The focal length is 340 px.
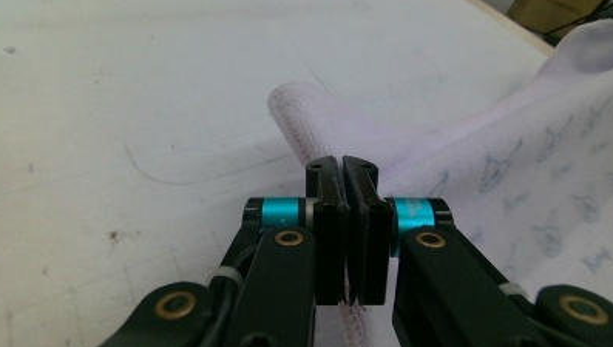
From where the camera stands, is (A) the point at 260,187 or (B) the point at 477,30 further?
(B) the point at 477,30

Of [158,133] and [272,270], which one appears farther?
[158,133]

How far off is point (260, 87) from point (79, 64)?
0.116m

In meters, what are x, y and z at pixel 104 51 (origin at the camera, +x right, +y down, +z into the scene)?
(-0.138, -0.083, 0.225)

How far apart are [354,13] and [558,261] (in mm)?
289

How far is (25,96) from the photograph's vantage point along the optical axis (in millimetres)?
187

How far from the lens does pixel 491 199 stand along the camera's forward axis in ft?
0.585

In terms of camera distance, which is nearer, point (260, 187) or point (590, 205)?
point (260, 187)

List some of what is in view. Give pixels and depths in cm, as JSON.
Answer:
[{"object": "stitched hem", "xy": [303, 127], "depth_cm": 12.1}]

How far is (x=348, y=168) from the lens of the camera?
3.87 inches

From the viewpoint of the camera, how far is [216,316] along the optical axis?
5.4 cm

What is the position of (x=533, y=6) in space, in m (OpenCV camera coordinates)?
(1.533, -1.127, 2.234)

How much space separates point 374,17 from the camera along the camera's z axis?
35.8 cm

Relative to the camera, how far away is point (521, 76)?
0.354m

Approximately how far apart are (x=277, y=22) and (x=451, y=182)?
0.741 ft

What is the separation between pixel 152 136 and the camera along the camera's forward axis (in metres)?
0.190

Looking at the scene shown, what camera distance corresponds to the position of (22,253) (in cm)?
13.7

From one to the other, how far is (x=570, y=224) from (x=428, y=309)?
20.8cm
